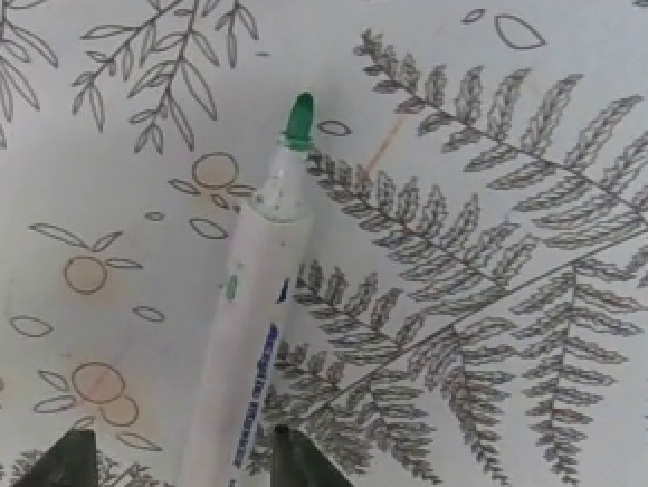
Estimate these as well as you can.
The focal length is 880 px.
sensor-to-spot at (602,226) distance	155 mm
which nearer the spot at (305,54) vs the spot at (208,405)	the spot at (305,54)
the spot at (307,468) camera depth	122 mm
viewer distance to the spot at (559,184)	153 mm
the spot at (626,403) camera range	166 mm
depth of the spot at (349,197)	157 mm
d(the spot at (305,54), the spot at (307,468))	68 mm
